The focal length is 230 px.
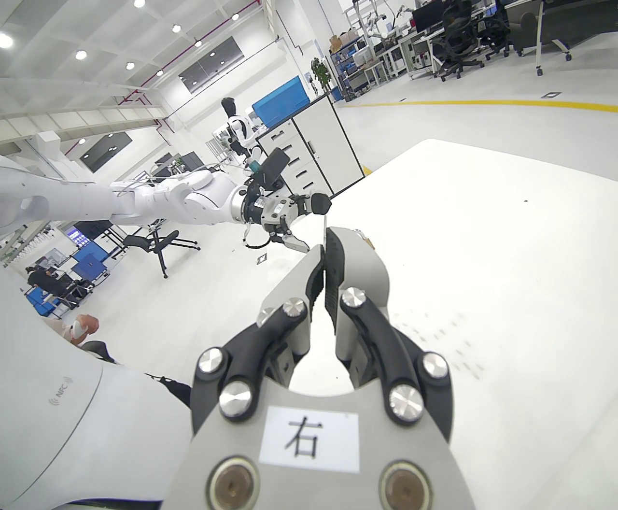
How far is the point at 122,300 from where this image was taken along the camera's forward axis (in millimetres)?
4016

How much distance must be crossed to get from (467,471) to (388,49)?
680.5 cm

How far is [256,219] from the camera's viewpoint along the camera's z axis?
44.5 centimetres

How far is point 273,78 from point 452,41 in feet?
14.209

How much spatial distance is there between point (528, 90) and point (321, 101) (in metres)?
2.035

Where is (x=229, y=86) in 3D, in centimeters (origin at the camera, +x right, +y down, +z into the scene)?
(-230.9, -417.5, 594.7)

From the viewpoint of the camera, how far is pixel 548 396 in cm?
18.2

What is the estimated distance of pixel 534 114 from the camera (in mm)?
1765

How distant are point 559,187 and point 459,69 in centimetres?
474.6

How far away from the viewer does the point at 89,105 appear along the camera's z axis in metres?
4.686

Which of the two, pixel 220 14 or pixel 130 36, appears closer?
pixel 130 36

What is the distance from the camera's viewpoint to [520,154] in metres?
1.523

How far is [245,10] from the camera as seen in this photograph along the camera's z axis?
535.8cm

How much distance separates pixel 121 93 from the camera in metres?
5.197

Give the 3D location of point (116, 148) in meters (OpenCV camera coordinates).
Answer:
(-5.249, -2.454, 5.635)

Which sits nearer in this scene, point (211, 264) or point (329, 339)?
point (329, 339)

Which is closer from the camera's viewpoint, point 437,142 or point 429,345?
point 429,345
